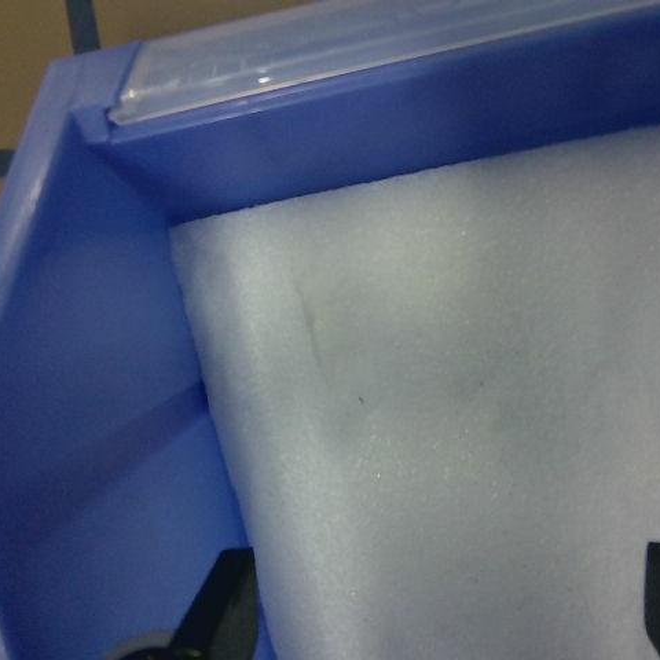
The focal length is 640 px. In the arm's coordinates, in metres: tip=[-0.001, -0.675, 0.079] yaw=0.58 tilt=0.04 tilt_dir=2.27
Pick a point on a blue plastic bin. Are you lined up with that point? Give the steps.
Blue plastic bin: at (94, 512)
Where the gripper would land: (434, 490)
Gap right in the picture: about -0.081 m
Gap up in the picture: about 0.019 m, after correcting for the viewing angle (in raw pixels, the point is below the landing spot)
Picture right, in the arm's axes = (cos(yaw), sin(yaw)) = (cos(0.58), sin(0.58)) = (0.836, 0.548)
Picture up, in the arm's axes = (-sin(yaw), cos(yaw)) = (-0.548, 0.836)
Move = gap right * picture right + gap up * picture up = -0.081 * (0.836, 0.548) + 0.019 * (-0.548, 0.836) = (-0.078, -0.029) m
Target = tip + move = (-0.001, -0.675) + (-0.078, -0.029) = (-0.079, -0.704) m
Distance to move = sqrt((-0.078)^2 + (-0.029)^2) = 0.083 m
Lined up (within 0.02 m)? 0.083 >= 0.02, so no
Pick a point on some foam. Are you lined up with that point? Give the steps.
Foam: at (469, 363)
Where the gripper would land: (434, 490)
Gap right in the picture: about 0.012 m
Gap up in the picture: about 0.044 m
Picture right, in the arm's axes = (cos(yaw), sin(yaw)) = (cos(0.58), sin(0.58)) = (0.836, 0.548)
Picture up, in the arm's axes = (-sin(yaw), cos(yaw)) = (-0.548, 0.836)
Move = gap right * picture right + gap up * picture up = 0.012 * (0.836, 0.548) + 0.044 * (-0.548, 0.836) = (-0.014, 0.043) m
Target = tip + move = (-0.001, -0.675) + (-0.014, 0.043) = (-0.015, -0.632) m
Distance to move = sqrt((-0.014)^2 + 0.043^2) = 0.045 m
Lined up (within 0.02 m)? 0.045 >= 0.02, so no
